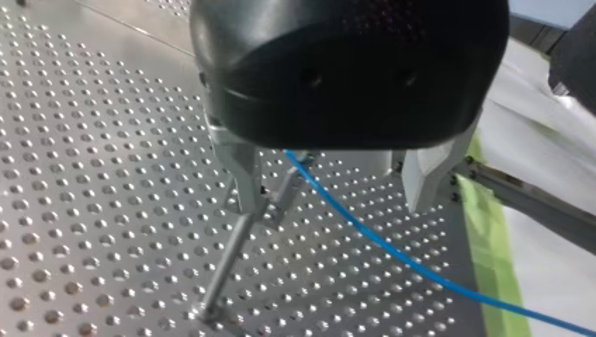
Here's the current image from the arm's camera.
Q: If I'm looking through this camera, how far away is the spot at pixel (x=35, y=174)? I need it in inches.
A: ~12.1 in.
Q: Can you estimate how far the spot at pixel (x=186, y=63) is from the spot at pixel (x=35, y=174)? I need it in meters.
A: ~0.212 m.
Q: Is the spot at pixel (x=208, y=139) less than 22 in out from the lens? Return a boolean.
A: True
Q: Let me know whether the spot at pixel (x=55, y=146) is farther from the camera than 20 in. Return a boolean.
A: False
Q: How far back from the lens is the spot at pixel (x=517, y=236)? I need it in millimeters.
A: ~473 mm.
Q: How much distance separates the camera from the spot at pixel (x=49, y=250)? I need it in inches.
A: ~10.8 in.
